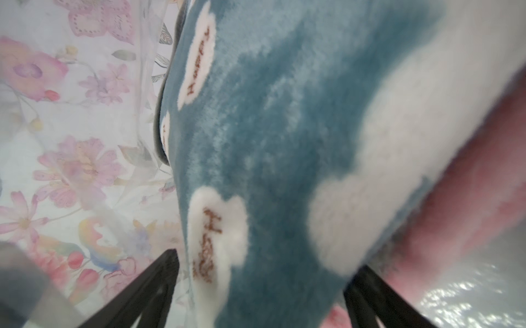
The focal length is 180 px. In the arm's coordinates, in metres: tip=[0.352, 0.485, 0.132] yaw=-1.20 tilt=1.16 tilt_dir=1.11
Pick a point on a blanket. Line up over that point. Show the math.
Blanket: at (285, 136)
Spot straight below the gripper: (258, 262)
Gap right in the image ≈ 0.044 m
Gap up in the image ≈ 0.046 m
Image right, in the arm's axes = (cos(yaw), sin(yaw)) = (cos(-1.20), sin(-1.20)) = (0.362, -0.932)
Image up, in the arm's axes = (-sin(yaw), cos(yaw)) = (0.932, 0.362)
Move = gap right * image right + gap up * image up = 0.044 * (0.362, -0.932) + 0.046 * (0.932, 0.362) = (0.059, -0.024) m
New position = tip + move = (0.352, 0.485) + (0.059, -0.024) = (0.411, 0.461) m
Length of the move = sqrt(0.059^2 + (-0.024)^2) = 0.064 m
Lined up before moving (within 0.02 m)? 0.064 >= 0.02, so no
